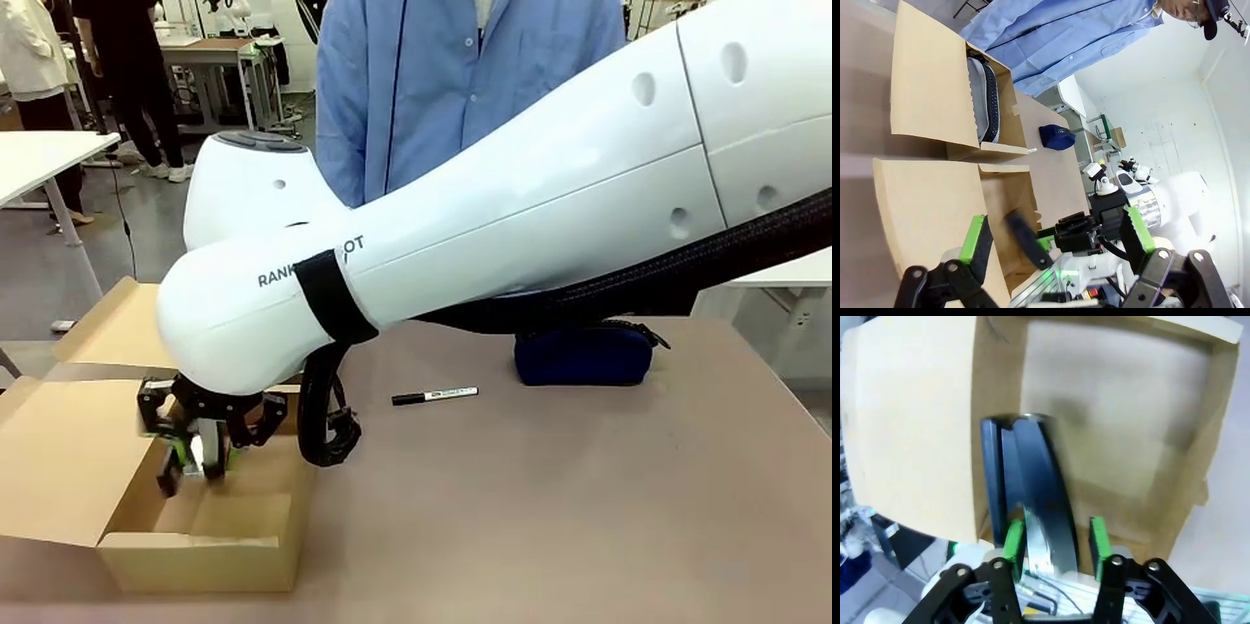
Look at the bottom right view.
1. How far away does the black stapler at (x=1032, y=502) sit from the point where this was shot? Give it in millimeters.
Depth: 141 mm.
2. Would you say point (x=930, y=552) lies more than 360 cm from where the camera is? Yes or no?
No
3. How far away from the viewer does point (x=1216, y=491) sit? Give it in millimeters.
About 202 mm.
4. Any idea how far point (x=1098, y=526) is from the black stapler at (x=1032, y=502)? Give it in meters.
About 0.043 m.
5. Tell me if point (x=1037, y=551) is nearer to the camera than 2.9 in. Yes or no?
No
